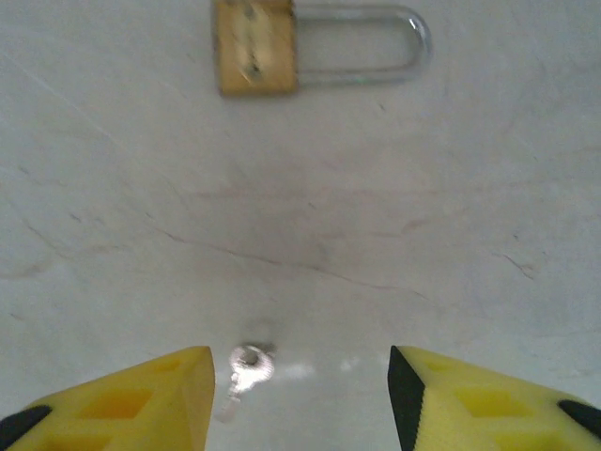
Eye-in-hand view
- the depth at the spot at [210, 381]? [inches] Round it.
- 4 in
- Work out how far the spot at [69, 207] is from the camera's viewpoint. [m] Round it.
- 0.13 m
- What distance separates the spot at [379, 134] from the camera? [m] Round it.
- 0.14 m
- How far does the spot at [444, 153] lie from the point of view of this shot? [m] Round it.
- 0.14 m
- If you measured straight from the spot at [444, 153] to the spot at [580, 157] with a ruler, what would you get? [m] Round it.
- 0.06 m
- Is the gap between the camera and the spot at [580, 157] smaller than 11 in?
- yes
